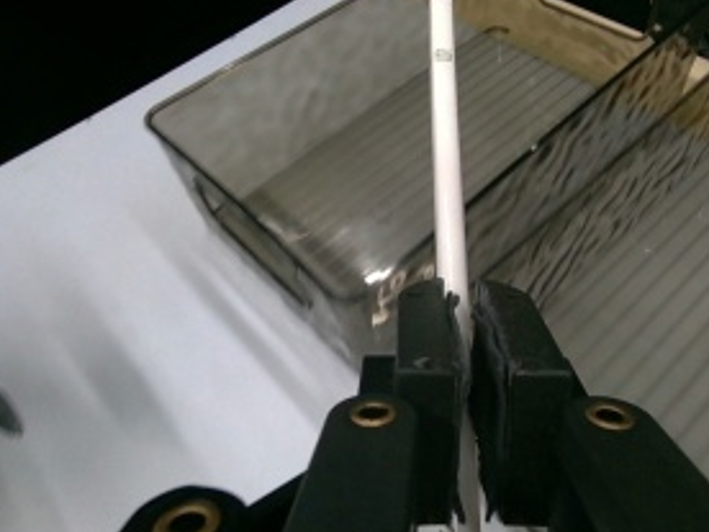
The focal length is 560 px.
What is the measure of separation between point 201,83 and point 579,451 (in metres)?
0.27

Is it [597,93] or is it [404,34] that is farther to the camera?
[404,34]

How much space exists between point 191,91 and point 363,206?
0.11 meters

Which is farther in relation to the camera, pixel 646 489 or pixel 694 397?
pixel 694 397

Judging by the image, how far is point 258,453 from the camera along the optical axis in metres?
0.25

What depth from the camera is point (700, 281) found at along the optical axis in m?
0.26

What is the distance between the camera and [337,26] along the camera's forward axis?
1.056ft

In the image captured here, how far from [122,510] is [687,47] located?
352mm

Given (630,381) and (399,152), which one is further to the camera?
(399,152)

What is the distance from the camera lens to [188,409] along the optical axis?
0.885ft

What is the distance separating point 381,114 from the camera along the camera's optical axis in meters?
0.37

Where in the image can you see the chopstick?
[448, 140]

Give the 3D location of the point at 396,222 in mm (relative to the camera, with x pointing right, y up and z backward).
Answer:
(24, 24, -311)

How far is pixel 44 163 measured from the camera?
399mm

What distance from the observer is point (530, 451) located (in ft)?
0.23

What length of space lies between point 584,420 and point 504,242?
0.20 meters

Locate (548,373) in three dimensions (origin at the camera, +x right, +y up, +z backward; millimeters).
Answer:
(25, -14, -69)

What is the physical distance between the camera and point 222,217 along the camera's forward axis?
28.6cm
